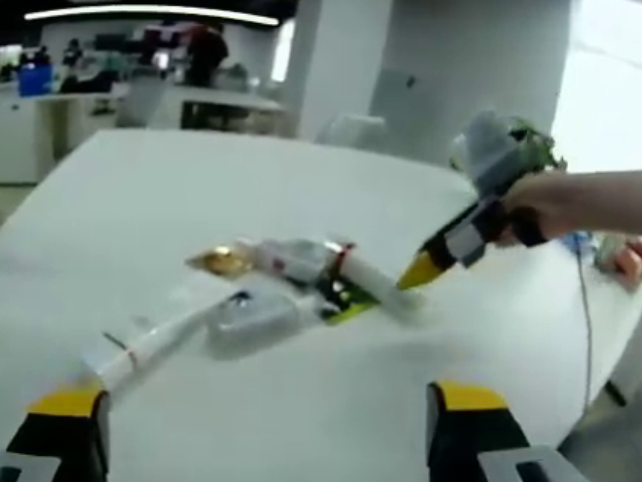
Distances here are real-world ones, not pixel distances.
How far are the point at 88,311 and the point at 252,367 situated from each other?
176 millimetres

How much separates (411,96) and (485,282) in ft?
10.975

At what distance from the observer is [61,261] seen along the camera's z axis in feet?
0.987

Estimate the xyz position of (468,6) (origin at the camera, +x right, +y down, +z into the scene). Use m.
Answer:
(1.631, -2.335, 2.403)

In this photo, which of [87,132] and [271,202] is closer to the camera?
[271,202]

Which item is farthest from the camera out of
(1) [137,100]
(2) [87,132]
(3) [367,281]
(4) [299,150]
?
(2) [87,132]

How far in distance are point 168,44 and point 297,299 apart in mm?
5152

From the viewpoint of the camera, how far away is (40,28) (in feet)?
9.876

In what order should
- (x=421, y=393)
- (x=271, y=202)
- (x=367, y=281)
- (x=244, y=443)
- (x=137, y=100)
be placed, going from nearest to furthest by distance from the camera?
(x=244, y=443) < (x=421, y=393) < (x=367, y=281) < (x=271, y=202) < (x=137, y=100)

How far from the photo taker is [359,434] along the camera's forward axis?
0.757ft

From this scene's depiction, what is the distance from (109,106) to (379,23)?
8.658 ft

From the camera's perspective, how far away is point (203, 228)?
459mm

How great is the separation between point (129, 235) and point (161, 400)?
267 millimetres

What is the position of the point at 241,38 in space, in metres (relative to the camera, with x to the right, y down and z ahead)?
(-1.267, -3.593, 4.792)

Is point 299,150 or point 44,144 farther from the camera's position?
point 44,144

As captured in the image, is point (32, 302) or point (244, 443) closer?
point (244, 443)

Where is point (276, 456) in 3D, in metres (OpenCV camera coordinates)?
(-0.026, 0.157, 0.196)

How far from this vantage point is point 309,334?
32.3 cm

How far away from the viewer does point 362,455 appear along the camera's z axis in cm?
21.3

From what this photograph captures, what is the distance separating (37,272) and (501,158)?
51.6 centimetres

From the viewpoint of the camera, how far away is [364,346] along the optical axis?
1.070ft

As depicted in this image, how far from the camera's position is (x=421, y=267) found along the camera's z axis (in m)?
0.303

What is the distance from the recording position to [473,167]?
28.3 cm
